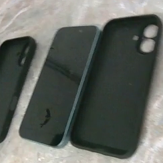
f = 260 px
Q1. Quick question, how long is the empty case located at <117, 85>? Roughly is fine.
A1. 150 mm

